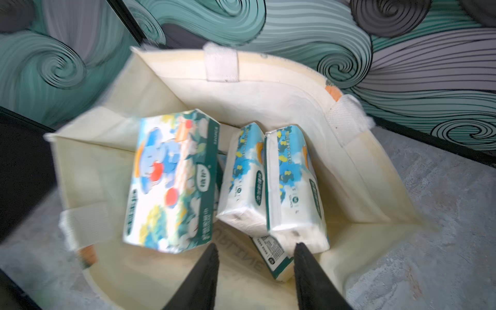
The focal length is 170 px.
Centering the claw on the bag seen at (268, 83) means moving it 1.7 cm right and 6.5 cm up.
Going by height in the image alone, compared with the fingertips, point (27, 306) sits lower.
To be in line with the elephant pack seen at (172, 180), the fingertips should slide 8.6 cm left.
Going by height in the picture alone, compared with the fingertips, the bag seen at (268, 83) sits higher.
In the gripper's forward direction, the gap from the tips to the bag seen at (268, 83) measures 15.8 cm.
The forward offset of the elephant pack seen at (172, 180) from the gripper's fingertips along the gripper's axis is 8.9 cm.
